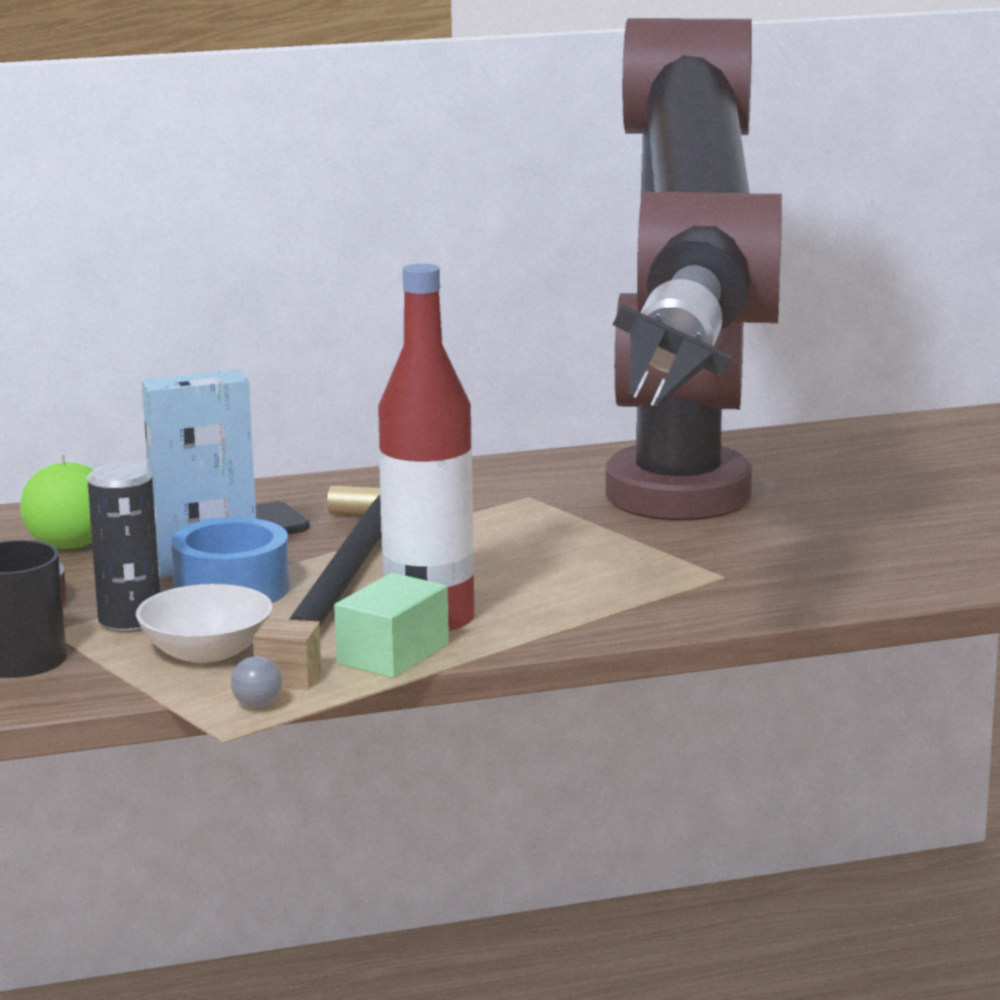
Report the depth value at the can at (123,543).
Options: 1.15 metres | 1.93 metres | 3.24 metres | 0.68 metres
1.93 metres
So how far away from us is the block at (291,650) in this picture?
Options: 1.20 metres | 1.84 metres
1.84 metres
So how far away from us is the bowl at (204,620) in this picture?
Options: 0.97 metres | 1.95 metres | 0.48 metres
1.95 metres
